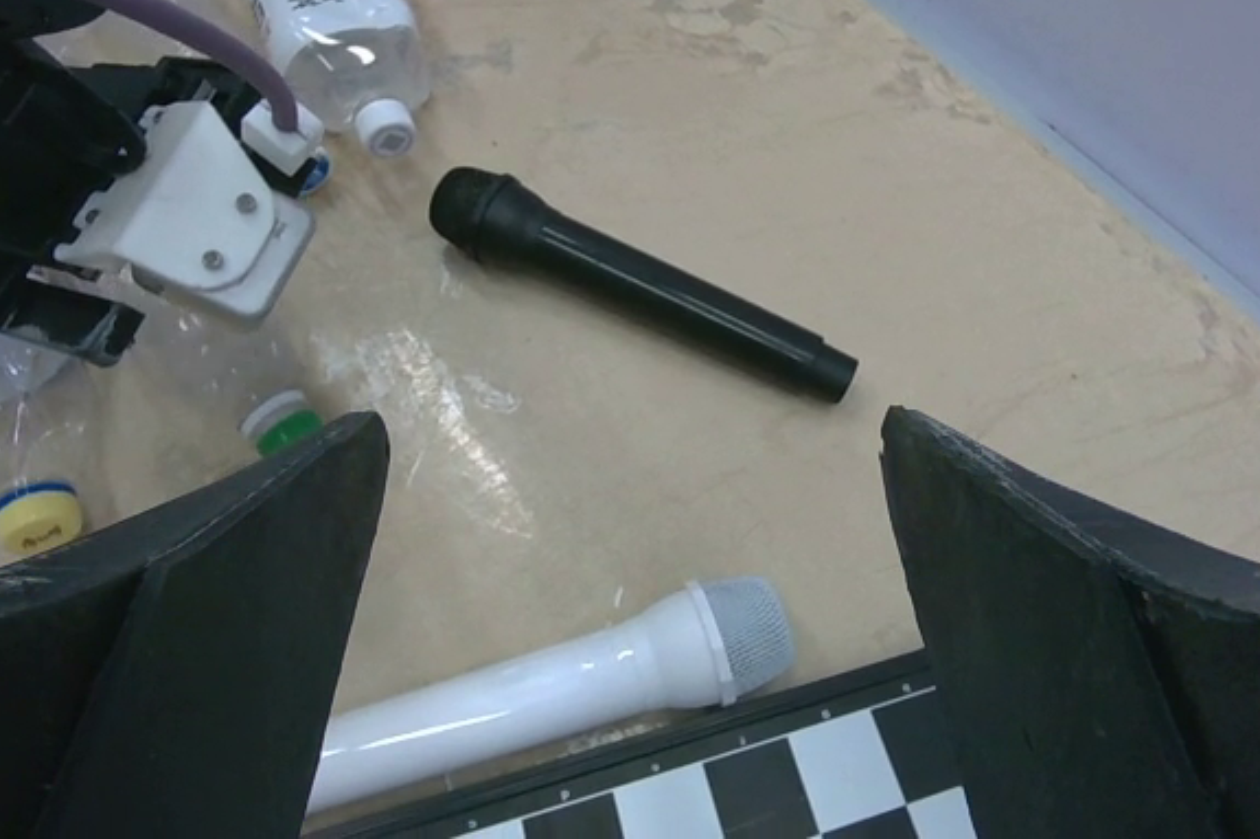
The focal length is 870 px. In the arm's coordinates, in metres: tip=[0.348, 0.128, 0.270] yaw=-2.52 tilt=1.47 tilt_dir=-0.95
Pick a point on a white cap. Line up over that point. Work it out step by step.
White cap: at (386, 128)
Spot straight below the gripper: (609, 689)
Offset right in the picture ~ -0.125 m
Offset up in the picture ~ 0.273 m
Picture right, in the arm's axes = (cos(yaw), sin(yaw)) = (cos(-2.52), sin(-2.52)) = (-0.813, -0.582)
Picture up, in the arm's axes = (-sin(yaw), cos(yaw)) = (0.582, -0.813)
Move = offset right * picture right + offset up * picture up = -0.125 * (-0.813, -0.582) + 0.273 * (0.582, -0.813) = (0.261, -0.149) m
Target = tip + move = (0.348, 0.128) + (0.261, -0.149) = (0.609, -0.021) m
Length of the move = sqrt(0.261**2 + (-0.149)**2) = 0.301 m
Already lined up (within 0.02 m)? 0.301 >= 0.02, so no
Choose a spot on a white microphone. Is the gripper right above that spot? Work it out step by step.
White microphone: at (713, 642)
Spot straight below the gripper: (609, 689)
Offset right in the picture ~ 0.040 m
Offset up in the picture ~ 0.014 m
Picture right, in the arm's axes = (cos(yaw), sin(yaw)) = (cos(-2.52), sin(-2.52)) = (-0.813, -0.582)
Picture up, in the arm's axes = (-sin(yaw), cos(yaw)) = (0.582, -0.813)
Move = offset right * picture right + offset up * picture up = 0.040 * (-0.813, -0.582) + 0.014 * (0.582, -0.813) = (-0.024, -0.035) m
Target = tip + move = (0.348, 0.128) + (-0.024, -0.035) = (0.324, 0.093) m
Length of the move = sqrt((-0.024)**2 + (-0.035)**2) = 0.042 m
Lined up (within 0.02 m)? 0.042 >= 0.02, so no
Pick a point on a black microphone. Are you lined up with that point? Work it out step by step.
Black microphone: at (483, 213)
Spot straight below the gripper: (609, 689)
Offset right in the picture ~ -0.069 m
Offset up in the picture ~ 0.221 m
Picture right, in the arm's axes = (cos(yaw), sin(yaw)) = (cos(-2.52), sin(-2.52)) = (-0.813, -0.582)
Picture up, in the arm's axes = (-sin(yaw), cos(yaw)) = (0.582, -0.813)
Move = offset right * picture right + offset up * picture up = -0.069 * (-0.813, -0.582) + 0.221 * (0.582, -0.813) = (0.185, -0.140) m
Target = tip + move = (0.348, 0.128) + (0.185, -0.140) = (0.533, -0.012) m
Length of the move = sqrt(0.185**2 + (-0.140)**2) = 0.232 m
Lined up (within 0.02 m)? 0.232 >= 0.02, so no
